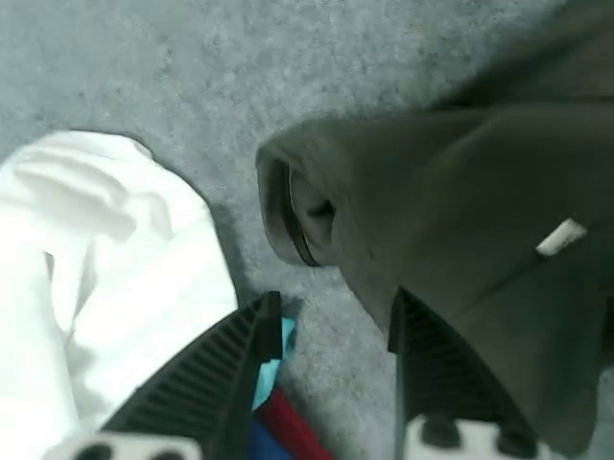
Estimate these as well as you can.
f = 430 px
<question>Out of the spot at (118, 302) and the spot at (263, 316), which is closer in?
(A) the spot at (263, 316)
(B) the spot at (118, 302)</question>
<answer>A</answer>
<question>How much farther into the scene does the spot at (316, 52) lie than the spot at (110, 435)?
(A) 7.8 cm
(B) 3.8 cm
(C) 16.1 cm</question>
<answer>C</answer>
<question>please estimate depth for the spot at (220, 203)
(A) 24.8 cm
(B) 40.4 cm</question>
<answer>A</answer>
